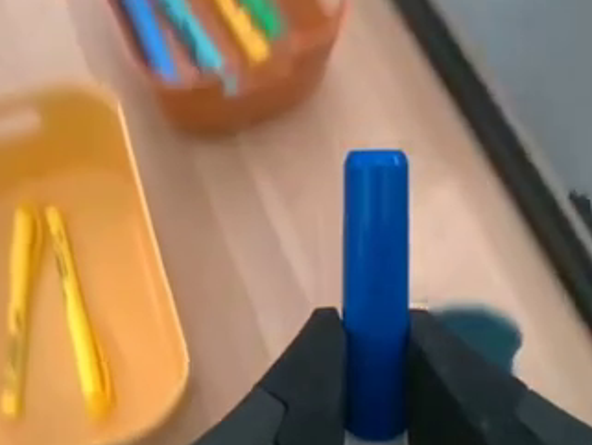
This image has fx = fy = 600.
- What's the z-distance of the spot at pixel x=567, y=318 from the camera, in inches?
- 14.6 inches
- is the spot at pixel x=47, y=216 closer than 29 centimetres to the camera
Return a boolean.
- false
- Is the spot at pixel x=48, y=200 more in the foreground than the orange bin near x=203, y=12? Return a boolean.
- true
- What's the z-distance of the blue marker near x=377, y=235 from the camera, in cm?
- 9.5 centimetres
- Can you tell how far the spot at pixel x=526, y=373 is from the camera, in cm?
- 34.8 centimetres
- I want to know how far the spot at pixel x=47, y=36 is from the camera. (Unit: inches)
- 18.0 inches
